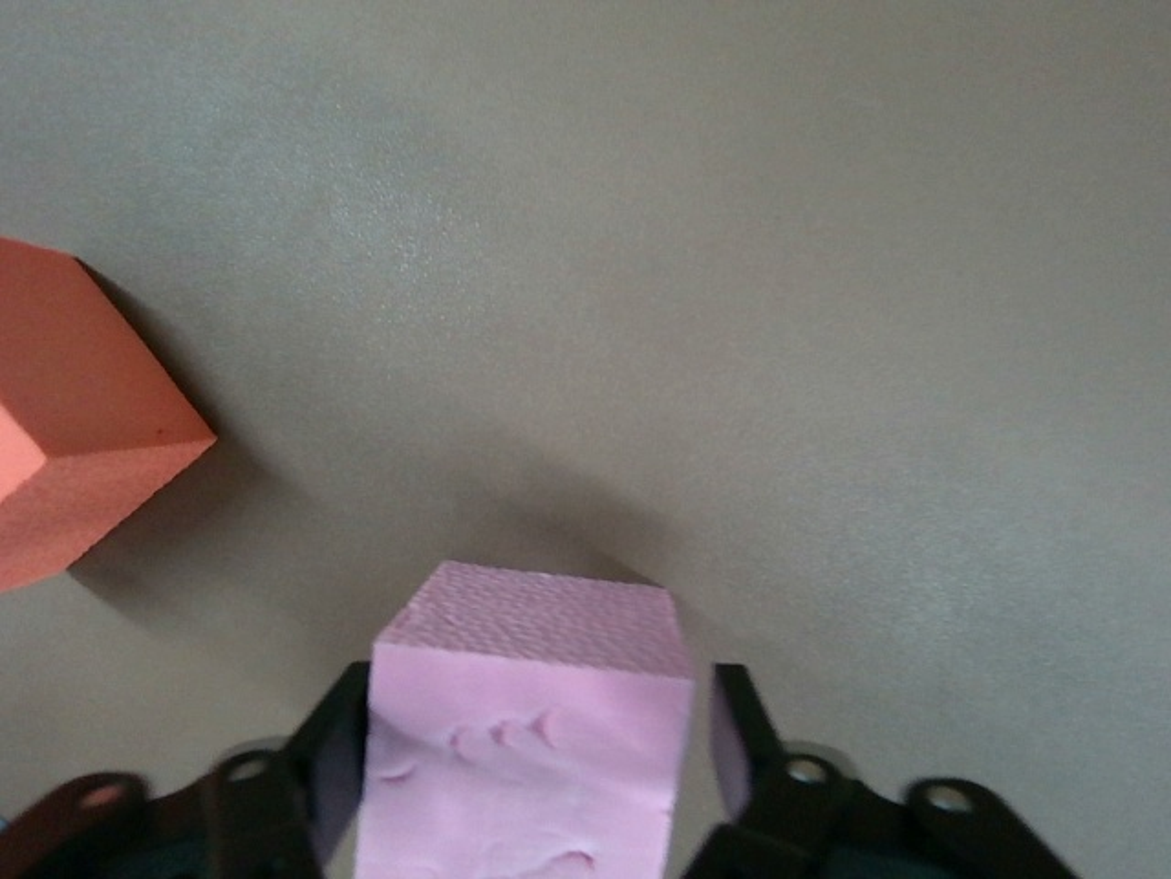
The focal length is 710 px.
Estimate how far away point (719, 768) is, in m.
0.15
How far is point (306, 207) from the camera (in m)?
0.18
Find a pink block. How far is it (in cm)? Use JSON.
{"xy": [531, 694], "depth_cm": 13.0}
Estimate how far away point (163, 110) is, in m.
0.18
